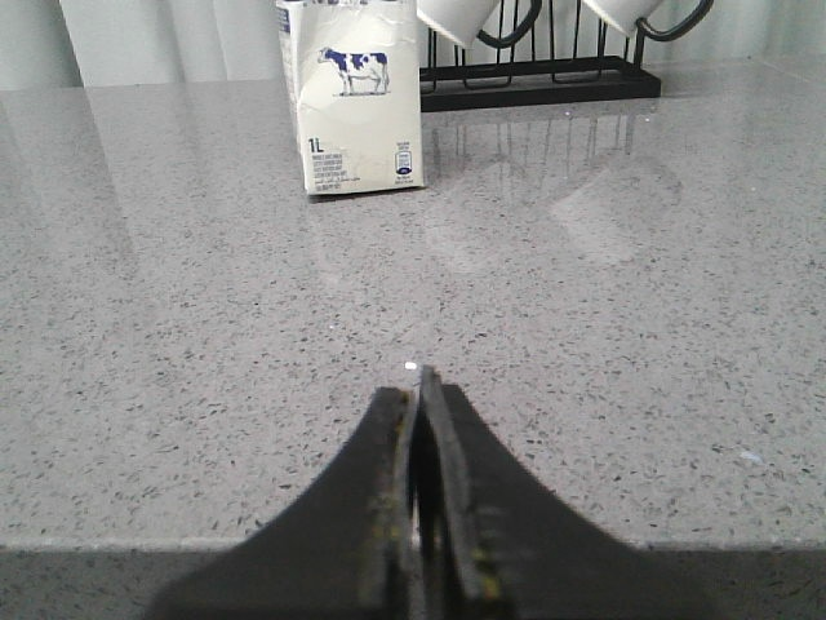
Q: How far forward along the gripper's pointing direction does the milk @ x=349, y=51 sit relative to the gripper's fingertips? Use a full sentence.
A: The remaining forward travel before the fingers are even with the milk @ x=349, y=51 is 27.9 cm.
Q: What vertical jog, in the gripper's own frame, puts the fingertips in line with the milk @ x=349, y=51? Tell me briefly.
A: It's 6.9 cm up.
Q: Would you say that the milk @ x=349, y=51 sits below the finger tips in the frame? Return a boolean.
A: False.
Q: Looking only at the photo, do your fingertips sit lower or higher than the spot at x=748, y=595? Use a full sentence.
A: In the photo, the fingertips appear higher than the spot at x=748, y=595.
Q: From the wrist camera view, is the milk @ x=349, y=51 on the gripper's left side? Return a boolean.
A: True
